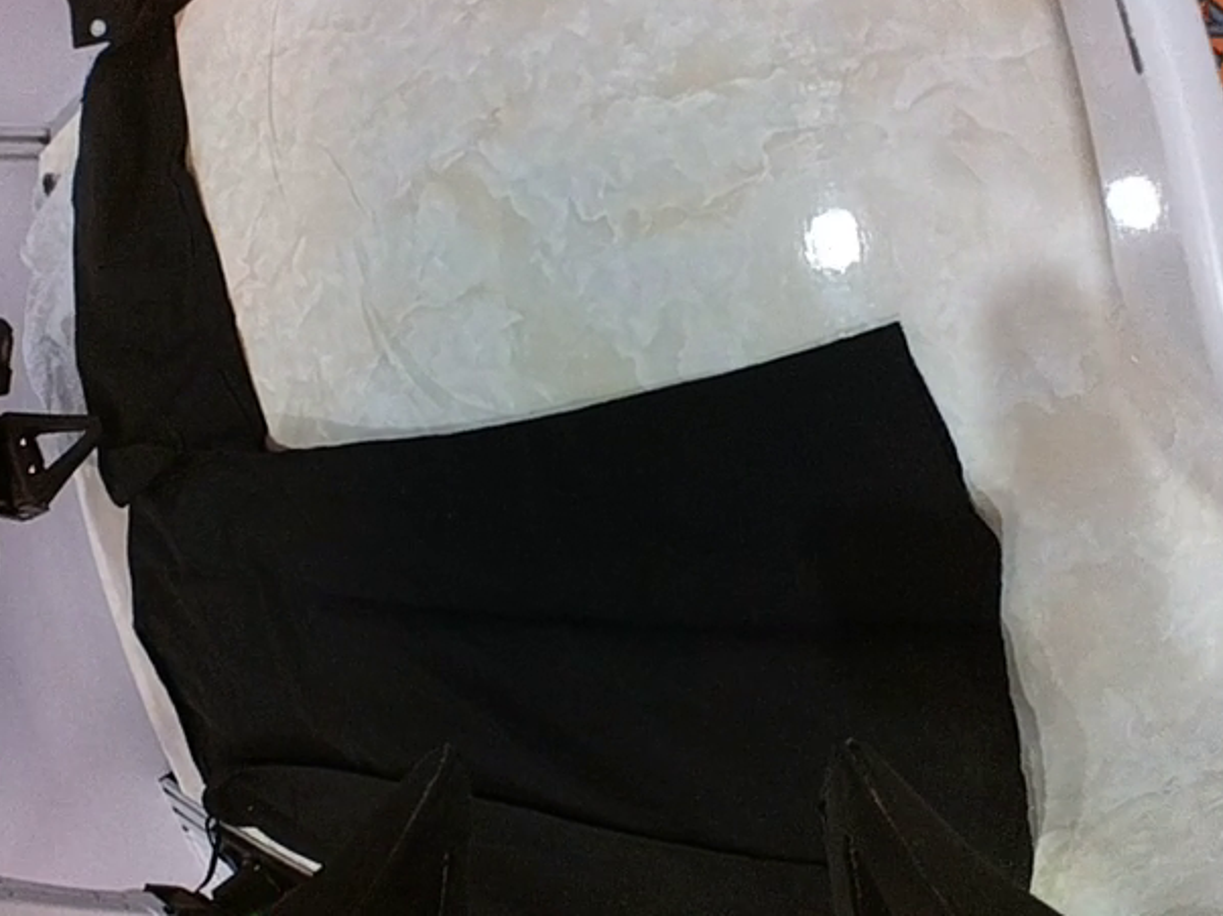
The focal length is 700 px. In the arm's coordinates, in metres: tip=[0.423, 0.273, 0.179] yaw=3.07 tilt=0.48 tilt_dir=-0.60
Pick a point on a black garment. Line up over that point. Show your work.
Black garment: at (642, 602)
Where the gripper would land: (832, 484)
Offset right in the image ≈ -0.076 m
Offset up in the image ≈ -0.059 m
Image right, in the arm's axes = (cos(yaw), sin(yaw)) = (cos(3.07), sin(3.07)) = (-0.997, 0.072)
Image up, in the arm's axes = (-sin(yaw), cos(yaw)) = (-0.072, -0.997)
Move = offset right · image right + offset up · image up = -0.076 · (-0.997, 0.072) + (-0.059) · (-0.072, -0.997) = (0.080, 0.053) m
Target = tip + move = (0.423, 0.273) + (0.080, 0.053) = (0.503, 0.326) m
Length of the move = √(0.080² + 0.053²) = 0.096 m
Lined up to begin with (within 0.02 m)? 0.096 ≥ 0.02, so no
